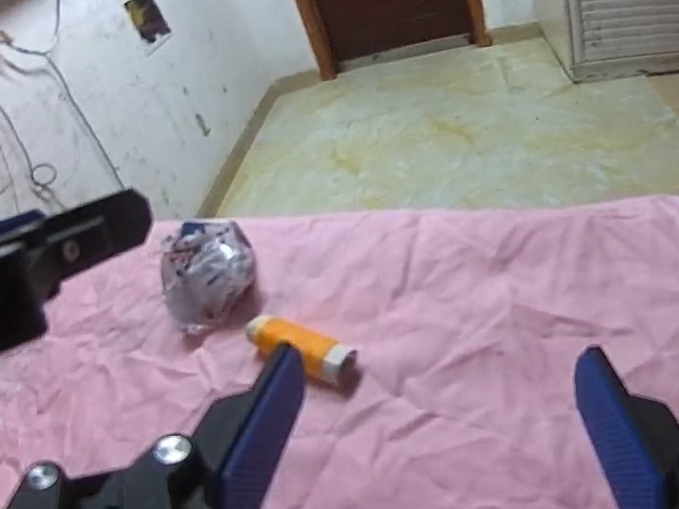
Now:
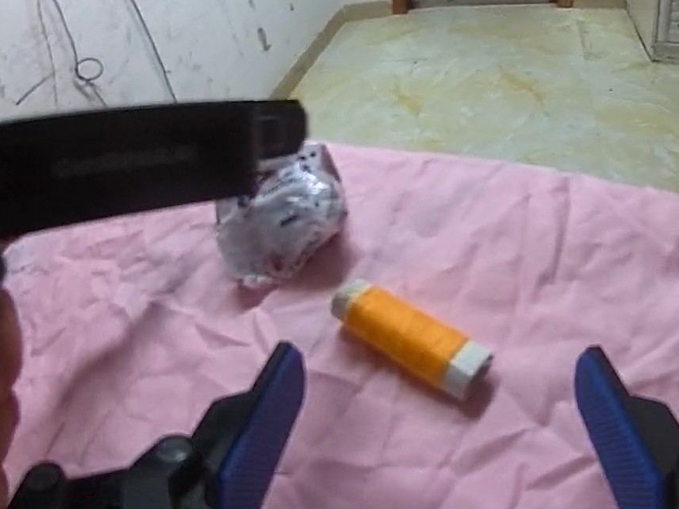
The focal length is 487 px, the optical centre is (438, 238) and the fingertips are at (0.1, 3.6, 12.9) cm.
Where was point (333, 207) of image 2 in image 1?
[241, 266]
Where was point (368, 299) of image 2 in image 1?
[269, 325]
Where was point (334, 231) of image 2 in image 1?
[247, 283]
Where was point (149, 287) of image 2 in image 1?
[122, 348]
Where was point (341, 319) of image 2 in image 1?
[256, 344]
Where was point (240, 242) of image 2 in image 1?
[182, 301]
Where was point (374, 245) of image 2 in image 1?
[276, 289]
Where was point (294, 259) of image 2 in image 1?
[221, 308]
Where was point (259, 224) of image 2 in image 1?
[193, 286]
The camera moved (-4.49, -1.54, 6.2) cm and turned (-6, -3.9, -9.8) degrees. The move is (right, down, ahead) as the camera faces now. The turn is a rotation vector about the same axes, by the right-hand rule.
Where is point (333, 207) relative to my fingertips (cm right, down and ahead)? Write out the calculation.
Match in image 1: (241, 266)
Lens distortion: too large to triangulate
Depth: about 18.7 cm
Right of the camera = (x - centre x) * depth / focal length = (333 - 438) * 18.7 / 487 = -4.0 cm
Down from the camera = (y - centre y) * depth / focal length = (207 - 238) * 18.7 / 487 = -1.2 cm
Offset = (right, down, depth) - fingertips = (-4.0, -1.2, 18.7) - (0.1, 3.6, 12.9) = (-4.1, -4.8, 5.8) cm
Between the fingers? no
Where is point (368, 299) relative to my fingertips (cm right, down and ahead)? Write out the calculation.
Match in image 1: (269, 325)
Lens distortion: too large to triangulate
Depth: about 16.3 cm
Right of the camera = (x - centre x) * depth / focal length = (368 - 438) * 16.3 / 487 = -2.3 cm
Down from the camera = (y - centre y) * depth / focal length = (299 - 238) * 16.3 / 487 = 2.0 cm
Offset = (right, down, depth) - fingertips = (-2.3, 2.0, 16.3) - (0.1, 3.6, 12.9) = (-2.4, -1.6, 3.4) cm
Between the fingers? no
